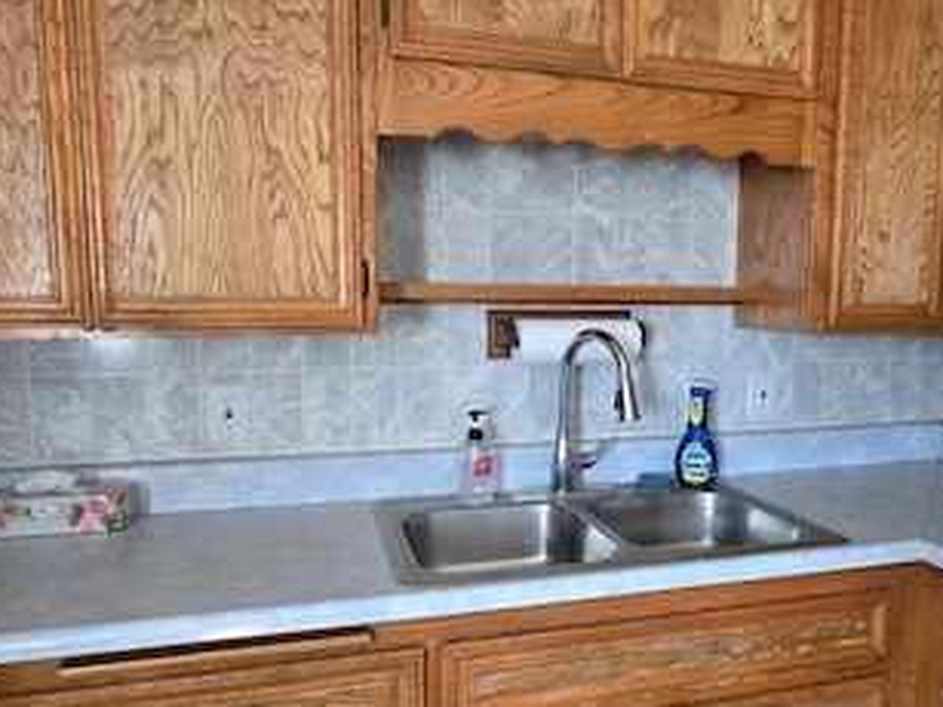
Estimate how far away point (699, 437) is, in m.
2.06
